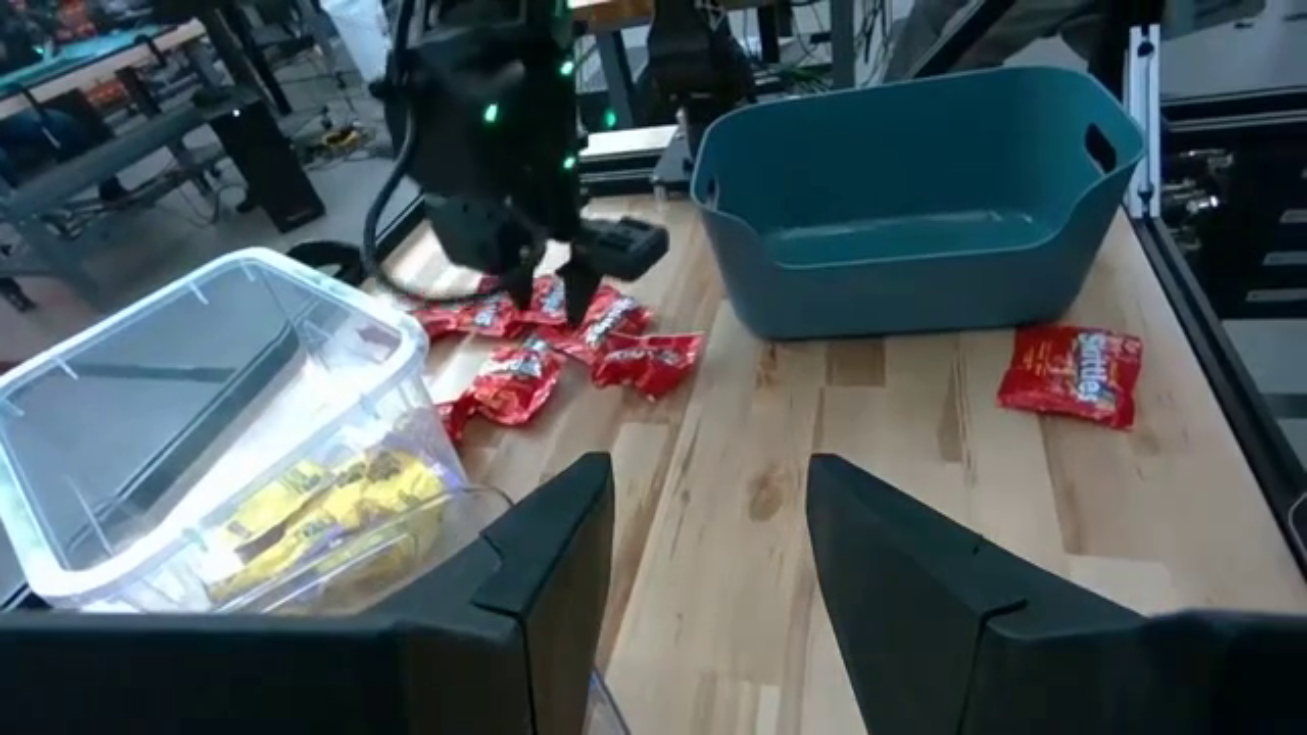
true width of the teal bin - 10 inches
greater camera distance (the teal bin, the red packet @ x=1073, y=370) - the teal bin
